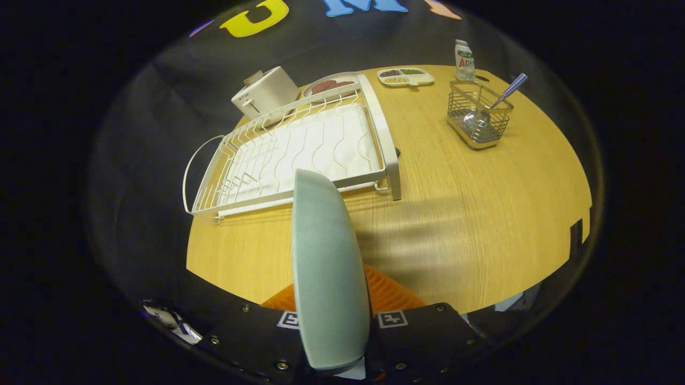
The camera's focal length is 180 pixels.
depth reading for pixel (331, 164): 294 mm
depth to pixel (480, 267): 159 mm
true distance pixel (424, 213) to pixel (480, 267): 118 mm
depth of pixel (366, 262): 217 mm
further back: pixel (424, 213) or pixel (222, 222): pixel (222, 222)
